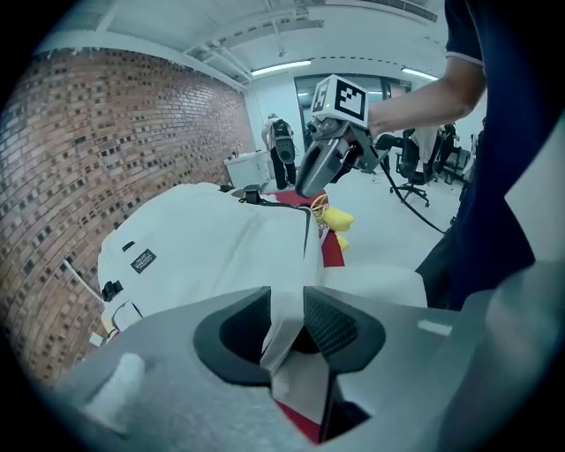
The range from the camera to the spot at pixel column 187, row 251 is 0.16 m.
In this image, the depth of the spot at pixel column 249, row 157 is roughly 2.10 m.
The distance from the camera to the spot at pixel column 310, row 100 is 2.79 m.
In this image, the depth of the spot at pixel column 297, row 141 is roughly 3.30 m.
